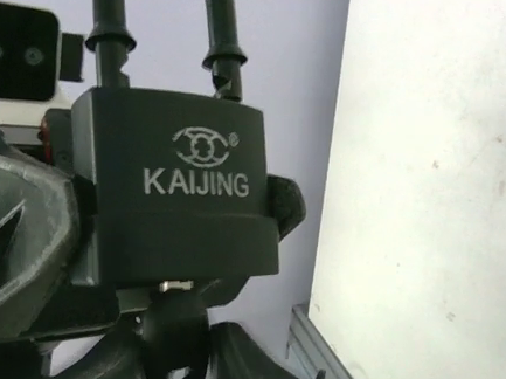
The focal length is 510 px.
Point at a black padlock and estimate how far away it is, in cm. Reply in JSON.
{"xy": [167, 145], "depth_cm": 12.3}
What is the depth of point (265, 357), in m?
0.11
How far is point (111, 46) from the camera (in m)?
0.13
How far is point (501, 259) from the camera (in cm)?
33.0
